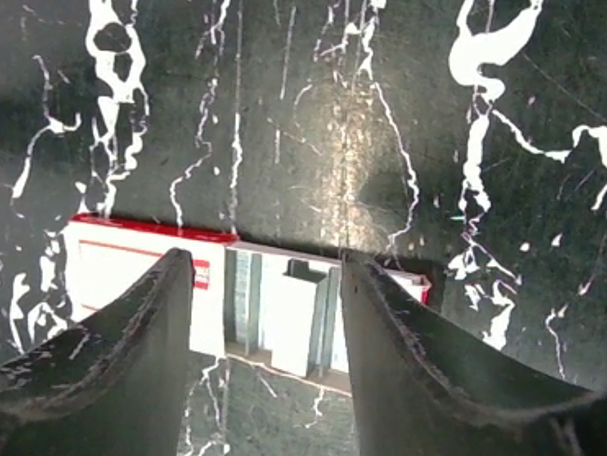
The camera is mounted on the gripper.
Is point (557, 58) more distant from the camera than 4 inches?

Yes

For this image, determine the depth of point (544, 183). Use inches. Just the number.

6.8

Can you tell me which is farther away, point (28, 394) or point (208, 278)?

point (208, 278)

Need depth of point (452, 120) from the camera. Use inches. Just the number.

7.0

